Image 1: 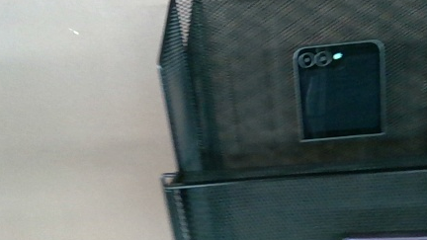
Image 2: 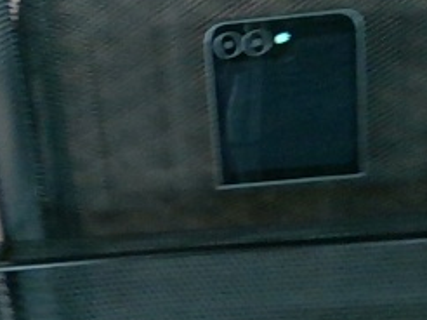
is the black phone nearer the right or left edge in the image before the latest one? right
